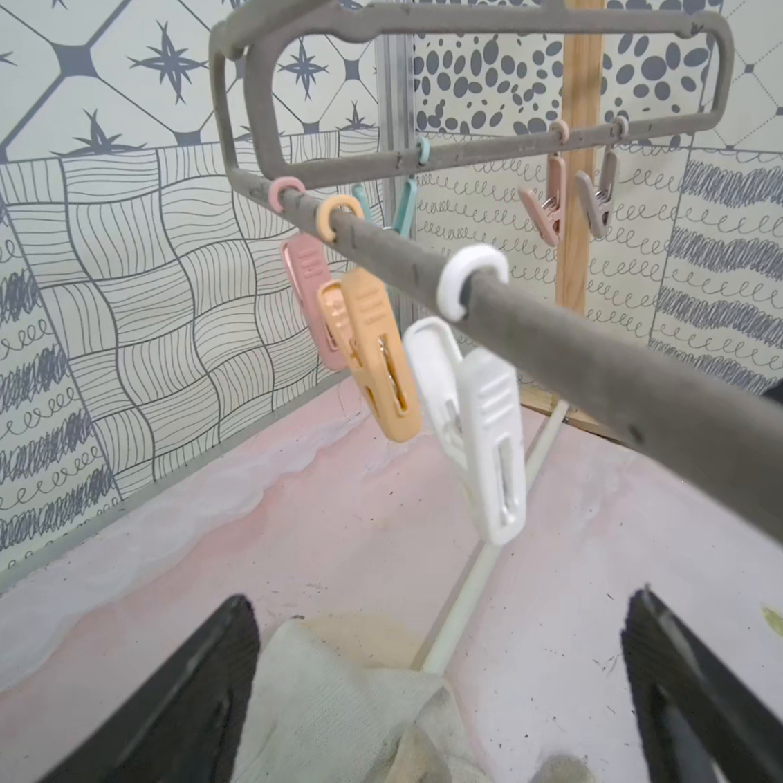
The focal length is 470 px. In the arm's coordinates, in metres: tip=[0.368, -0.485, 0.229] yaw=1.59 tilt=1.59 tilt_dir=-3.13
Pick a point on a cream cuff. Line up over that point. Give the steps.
Cream cuff: at (346, 694)
Spot straight below the gripper: below the picture
Gap right in the picture ≈ -0.053 m
Gap up in the picture ≈ 0.085 m
Picture right, in the arm's axes = (cos(yaw), sin(yaw)) = (cos(1.59), sin(1.59)) = (-0.019, 1.000)
Picture up, in the arm's axes = (-sin(yaw), cos(yaw)) = (-1.000, -0.019)
Move = gap right × picture right + gap up × picture up = -0.053 × (-0.019, 1.000) + 0.085 × (-1.000, -0.019) = (-0.084, -0.055) m
Target = tip + move = (0.368, -0.485) + (-0.084, -0.055) = (0.284, -0.540) m
Distance to move = √((-0.084)² + (-0.055)²) = 0.100 m
Lined up before the move (within 0.02 m)? 0.100 ≥ 0.02, so no
